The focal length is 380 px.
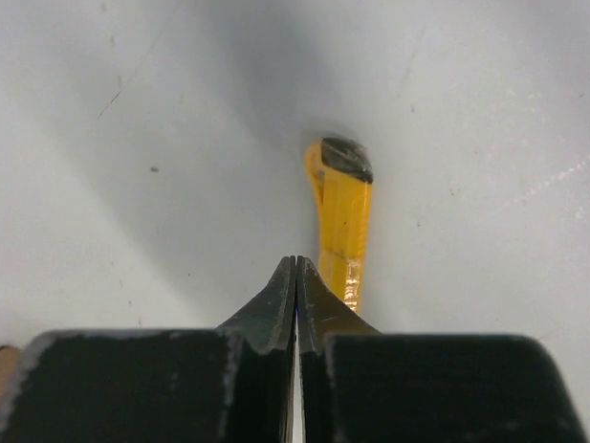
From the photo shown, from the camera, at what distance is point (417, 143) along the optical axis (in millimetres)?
166

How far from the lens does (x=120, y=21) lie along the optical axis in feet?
0.614

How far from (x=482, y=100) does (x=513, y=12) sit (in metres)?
0.033

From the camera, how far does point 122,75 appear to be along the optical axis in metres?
0.197

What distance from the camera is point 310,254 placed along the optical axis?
201 millimetres

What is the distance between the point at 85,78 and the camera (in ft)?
0.670

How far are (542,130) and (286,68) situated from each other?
112mm

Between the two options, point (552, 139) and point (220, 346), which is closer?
point (220, 346)

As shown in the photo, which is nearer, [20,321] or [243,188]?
[243,188]

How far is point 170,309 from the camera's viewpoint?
24.5 centimetres

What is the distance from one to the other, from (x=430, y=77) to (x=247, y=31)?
8.5cm

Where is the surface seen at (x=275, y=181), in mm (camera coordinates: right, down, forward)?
(-10, -21, 192)

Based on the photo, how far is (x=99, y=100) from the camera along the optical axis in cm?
20.6

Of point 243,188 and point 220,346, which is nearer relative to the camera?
point 220,346

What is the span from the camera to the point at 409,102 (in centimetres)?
16.1

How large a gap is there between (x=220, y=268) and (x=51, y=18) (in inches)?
6.34

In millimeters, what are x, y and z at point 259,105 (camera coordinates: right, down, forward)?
(-17, -56, 181)

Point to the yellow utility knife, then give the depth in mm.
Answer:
(341, 216), 178 mm
